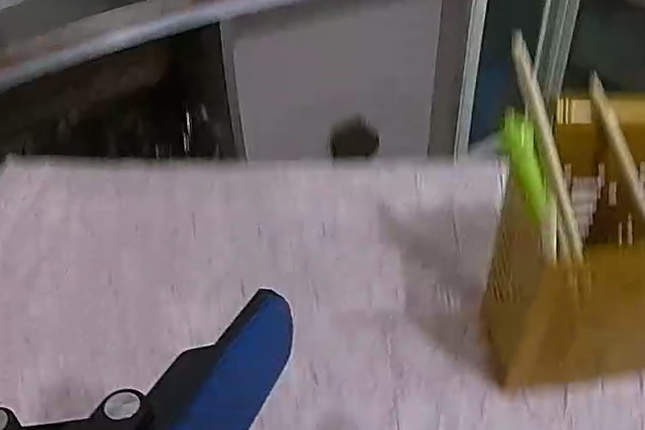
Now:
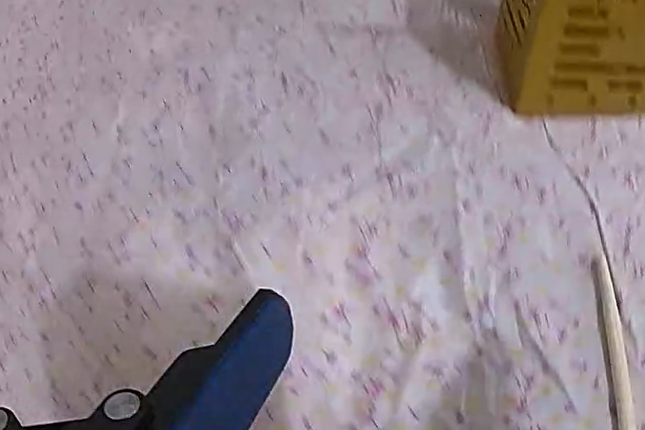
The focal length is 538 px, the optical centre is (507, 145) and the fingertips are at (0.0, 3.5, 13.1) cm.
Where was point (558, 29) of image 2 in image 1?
[537, 343]
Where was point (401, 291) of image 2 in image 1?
out of view
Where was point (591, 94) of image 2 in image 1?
[563, 370]
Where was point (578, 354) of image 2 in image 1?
out of view
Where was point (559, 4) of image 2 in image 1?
[537, 328]
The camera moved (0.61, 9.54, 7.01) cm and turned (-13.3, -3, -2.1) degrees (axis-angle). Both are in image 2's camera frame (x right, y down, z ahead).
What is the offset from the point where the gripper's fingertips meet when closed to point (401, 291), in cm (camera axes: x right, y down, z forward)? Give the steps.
Match in image 1: out of view, so can't triangulate
Depth ≈ 19.4 cm
Right of the camera ≈ -4.0 cm
Down from the camera ≈ 5.5 cm
Offset = (right, down, depth) − fingertips = (-4.0, 5.5, 19.4) − (0.0, 3.5, 13.1) = (-4.0, 2.0, 6.3) cm
Between the fingers? no
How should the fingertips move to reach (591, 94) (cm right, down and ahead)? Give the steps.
Match in image 1: (563, 370)
Lens distortion: too large to triangulate
Depth ≈ 26.5 cm
Right of the camera = (x − centre x) × depth ÷ focal length = (591 − 507) × 26.5 ÷ 538 = 4.1 cm
Down from the camera = (y − centre y) × depth ÷ focal length = (94 − 145) × 26.5 ÷ 538 = -2.5 cm
Offset = (right, down, depth) − fingertips = (4.1, -2.5, 26.5) − (0.0, 3.5, 13.1) = (4.1, -6.0, 13.4) cm
Between the fingers? no
